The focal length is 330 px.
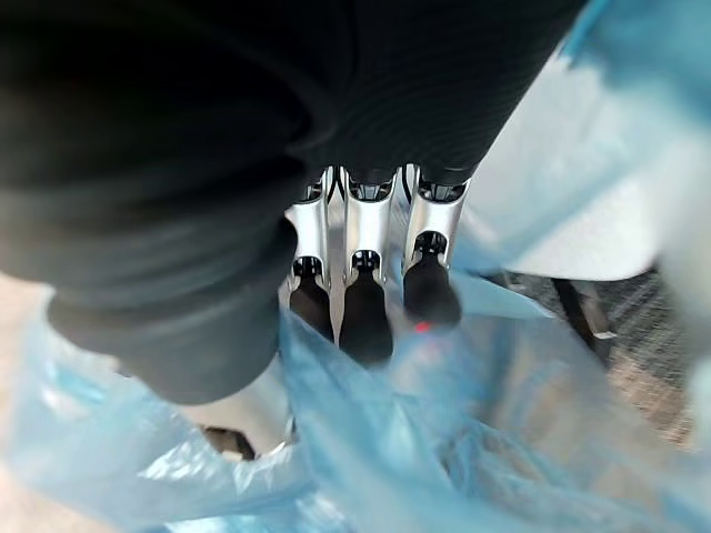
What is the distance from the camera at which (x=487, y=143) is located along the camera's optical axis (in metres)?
0.080

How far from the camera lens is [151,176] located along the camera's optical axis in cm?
4.5

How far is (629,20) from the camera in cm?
13.8

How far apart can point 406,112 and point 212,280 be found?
4.7 centimetres

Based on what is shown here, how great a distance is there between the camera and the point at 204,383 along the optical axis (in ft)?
0.227

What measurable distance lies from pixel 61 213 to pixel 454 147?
2.92 inches

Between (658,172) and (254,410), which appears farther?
(658,172)

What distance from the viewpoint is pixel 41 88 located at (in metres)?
0.039

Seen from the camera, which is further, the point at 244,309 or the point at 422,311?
the point at 422,311

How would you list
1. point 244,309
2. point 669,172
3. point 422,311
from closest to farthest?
point 244,309, point 422,311, point 669,172

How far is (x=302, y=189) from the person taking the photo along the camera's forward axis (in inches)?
2.71

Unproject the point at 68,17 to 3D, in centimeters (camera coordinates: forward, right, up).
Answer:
(3.5, -3.0, 2.8)

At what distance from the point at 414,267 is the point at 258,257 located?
0.085m

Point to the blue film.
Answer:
[500, 422]

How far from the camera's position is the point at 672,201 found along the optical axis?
19.6cm

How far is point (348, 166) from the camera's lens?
0.081 m

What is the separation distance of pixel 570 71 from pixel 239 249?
0.603 feet

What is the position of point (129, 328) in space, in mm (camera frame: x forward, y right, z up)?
(56, -36, -8)
